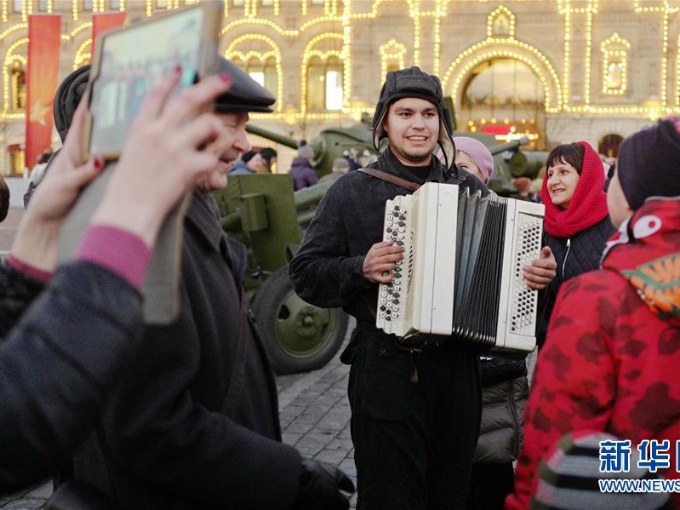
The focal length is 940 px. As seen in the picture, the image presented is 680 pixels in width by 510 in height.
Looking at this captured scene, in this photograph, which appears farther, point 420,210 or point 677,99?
point 677,99

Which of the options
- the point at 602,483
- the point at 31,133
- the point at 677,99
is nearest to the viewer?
the point at 602,483

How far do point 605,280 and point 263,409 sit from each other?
818mm

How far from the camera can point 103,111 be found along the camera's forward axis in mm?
1323

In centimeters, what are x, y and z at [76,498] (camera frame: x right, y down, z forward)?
(-52, 48, 186)

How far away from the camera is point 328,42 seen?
42633mm

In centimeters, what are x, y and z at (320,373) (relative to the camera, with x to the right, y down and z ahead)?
(-16, 97, 769)

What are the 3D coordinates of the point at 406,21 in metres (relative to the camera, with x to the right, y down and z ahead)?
(2.85, -10.01, 40.35)

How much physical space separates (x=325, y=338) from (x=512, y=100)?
35360mm

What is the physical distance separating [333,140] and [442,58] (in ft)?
90.5

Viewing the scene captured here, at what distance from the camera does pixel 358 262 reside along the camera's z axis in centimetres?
338

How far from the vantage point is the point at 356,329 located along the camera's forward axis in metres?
3.57

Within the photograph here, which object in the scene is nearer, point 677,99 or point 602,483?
point 602,483

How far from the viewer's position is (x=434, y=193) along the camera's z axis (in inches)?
126

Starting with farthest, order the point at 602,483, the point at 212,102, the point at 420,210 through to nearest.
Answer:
the point at 420,210, the point at 602,483, the point at 212,102

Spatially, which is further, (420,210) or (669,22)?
(669,22)

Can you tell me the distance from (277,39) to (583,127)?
14.2 m

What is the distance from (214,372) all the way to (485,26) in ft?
131

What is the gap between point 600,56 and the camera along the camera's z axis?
1525 inches

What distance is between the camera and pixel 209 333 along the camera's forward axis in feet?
6.09

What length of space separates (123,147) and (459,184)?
2.43m

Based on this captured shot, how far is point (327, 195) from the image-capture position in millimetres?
3602

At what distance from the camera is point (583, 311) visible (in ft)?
6.84
